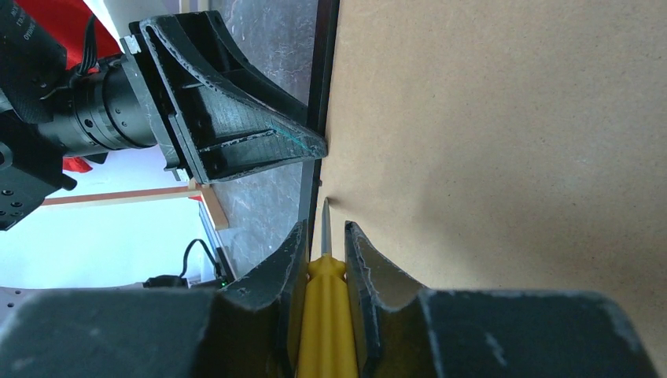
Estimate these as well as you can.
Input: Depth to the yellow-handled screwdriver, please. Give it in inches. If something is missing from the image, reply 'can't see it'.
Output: 3.9in
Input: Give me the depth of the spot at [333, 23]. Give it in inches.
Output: 7.9in
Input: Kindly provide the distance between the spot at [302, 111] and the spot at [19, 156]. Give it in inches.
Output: 7.5in
